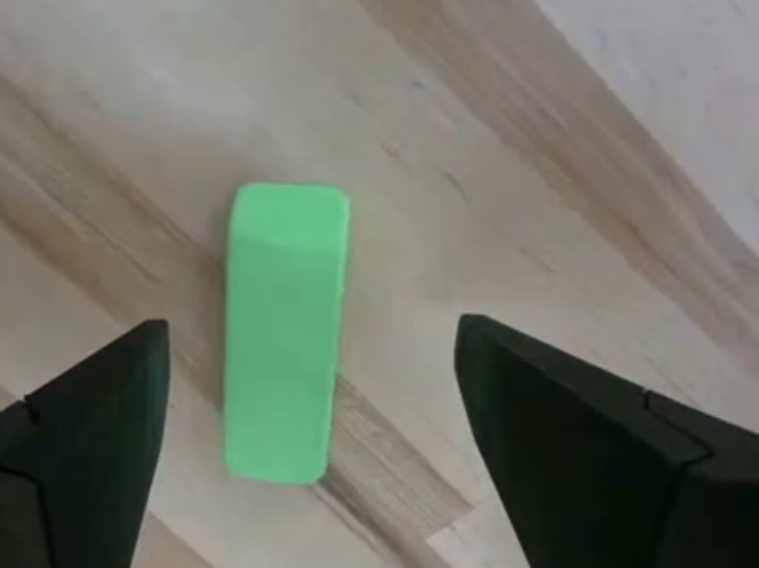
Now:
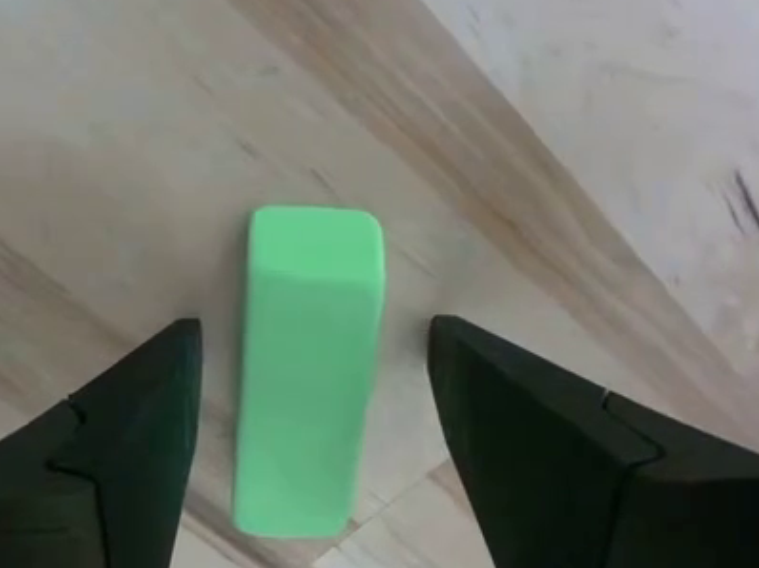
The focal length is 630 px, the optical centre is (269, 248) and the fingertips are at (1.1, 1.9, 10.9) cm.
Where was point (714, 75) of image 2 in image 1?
out of view
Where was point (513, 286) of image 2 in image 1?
[633, 287]
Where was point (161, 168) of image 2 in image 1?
[311, 166]
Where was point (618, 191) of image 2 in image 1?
[743, 201]
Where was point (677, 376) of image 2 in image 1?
out of view
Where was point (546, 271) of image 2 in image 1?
[665, 273]
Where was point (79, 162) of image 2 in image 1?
[241, 158]
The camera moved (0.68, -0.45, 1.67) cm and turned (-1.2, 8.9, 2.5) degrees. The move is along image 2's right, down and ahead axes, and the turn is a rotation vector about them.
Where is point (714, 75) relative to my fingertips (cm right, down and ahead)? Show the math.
Same point in image 1: out of view, so can't triangulate
Estimated depth ≈ 9.8 cm
Right of the camera = (x - centre x) · depth / focal length = (714 - 269) · 9.8 / 630 = 6.9 cm
Down from the camera = (y - centre y) · depth / focal length = (75 - 248) · 9.8 / 630 = -2.7 cm
Offset = (right, down, depth) - fingertips = (6.9, -2.7, 9.8) - (1.1, 1.9, 10.9) = (5.8, -4.6, -1.1) cm
Would the fingertips close on that exact spot? no
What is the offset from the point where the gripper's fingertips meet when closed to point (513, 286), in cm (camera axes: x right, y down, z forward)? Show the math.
Same point in image 1: (633, 287)
Lens distortion: small
Without the rotation = (633, 287) rotated by (1.2, -8.9, -2.5) degrees = (513, 259)
Shift in y = 259 - 286 = -27 px
Pixels from centre = 259 - 248 = 11 px
Depth = (focal length · move down - pixels from centre · move ahead) / shift = (630 · (-0.45) - 11 · 1.67) / (-27) = (-283.5 - 18.37) / (-27) = -301.87 / (-27) = 11.2 cm
Right of the camera = (x - centre x) · depth / focal length = (513 - 269) · 11.2 / 630 = 4.3 cm
Down from the camera = (y - centre y) · depth / focal length = (286 - 248) · 11.2 / 630 = 0.7 cm
Offset = (right, down, depth) - fingertips = (4.3, 0.7, 11.2) - (1.1, 1.9, 10.9) = (3.2, -1.2, 0.3) cm
Would the fingertips close on that exact spot? maybe
